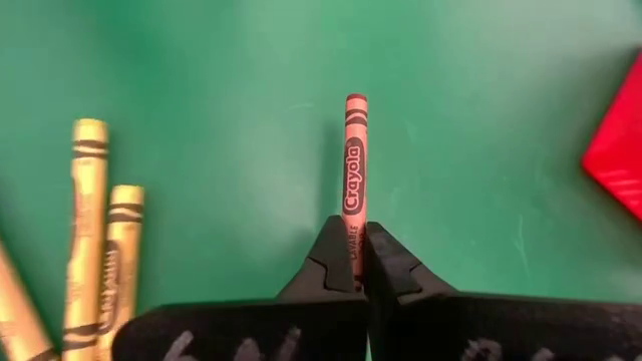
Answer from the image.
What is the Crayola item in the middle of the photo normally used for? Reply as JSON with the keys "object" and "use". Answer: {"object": "crayon", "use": "drawing and colouring"}
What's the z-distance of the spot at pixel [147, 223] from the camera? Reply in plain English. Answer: By my estimate, the spot at pixel [147, 223] is 12.5 cm from the camera.
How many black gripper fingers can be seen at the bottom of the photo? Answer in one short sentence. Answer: There are two black gripper fingers.
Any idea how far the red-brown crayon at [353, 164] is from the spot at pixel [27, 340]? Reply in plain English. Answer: Going straight from the red-brown crayon at [353, 164] to the spot at pixel [27, 340] covers 11.5 cm.
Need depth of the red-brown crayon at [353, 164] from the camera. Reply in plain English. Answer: The picture puts the red-brown crayon at [353, 164] at a depth of 11.5 cm.
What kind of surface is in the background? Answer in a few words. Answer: A smooth, plain green surface.
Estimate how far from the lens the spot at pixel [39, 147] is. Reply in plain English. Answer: From where the picture was taken, the spot at pixel [39, 147] is about 12.1 cm away.
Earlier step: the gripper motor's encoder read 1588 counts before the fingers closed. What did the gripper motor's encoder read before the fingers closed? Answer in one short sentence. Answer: The encoder read 1588 counts.
